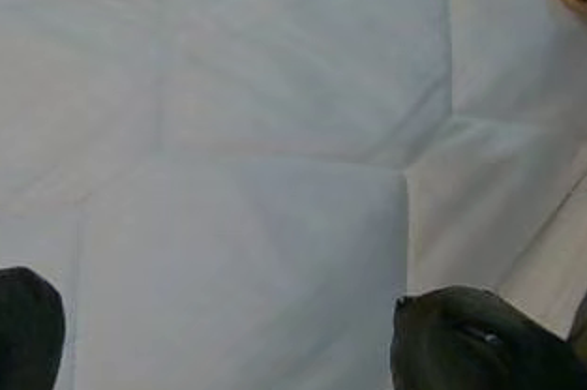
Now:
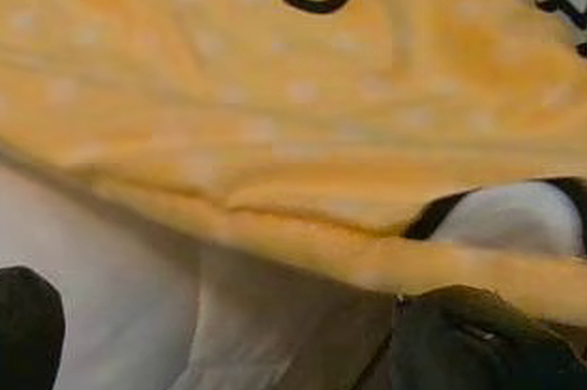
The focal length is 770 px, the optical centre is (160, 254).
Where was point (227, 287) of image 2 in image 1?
hidden
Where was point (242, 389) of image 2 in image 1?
out of view
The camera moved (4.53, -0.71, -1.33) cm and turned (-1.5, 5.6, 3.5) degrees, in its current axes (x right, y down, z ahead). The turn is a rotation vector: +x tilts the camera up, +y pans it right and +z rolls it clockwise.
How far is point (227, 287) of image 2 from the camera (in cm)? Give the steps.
In image 1: hidden, so can't triangulate
Depth by eye: about 29.4 cm
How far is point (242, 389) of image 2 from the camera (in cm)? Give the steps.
In image 1: out of view, so can't triangulate
Depth by eye: about 30.7 cm
